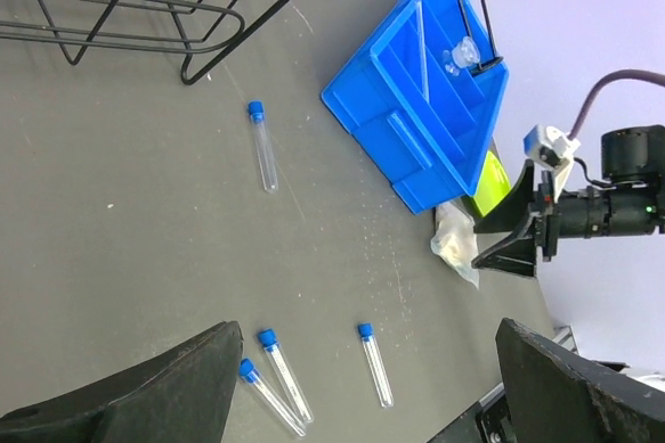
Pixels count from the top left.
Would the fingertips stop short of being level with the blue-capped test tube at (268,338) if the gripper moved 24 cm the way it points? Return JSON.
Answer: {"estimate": false}
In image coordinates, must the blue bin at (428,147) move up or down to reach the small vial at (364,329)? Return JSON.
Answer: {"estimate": "down"}
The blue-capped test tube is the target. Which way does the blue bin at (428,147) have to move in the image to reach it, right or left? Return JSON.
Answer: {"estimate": "left"}
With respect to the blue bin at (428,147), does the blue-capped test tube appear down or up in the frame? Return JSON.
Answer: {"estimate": "down"}
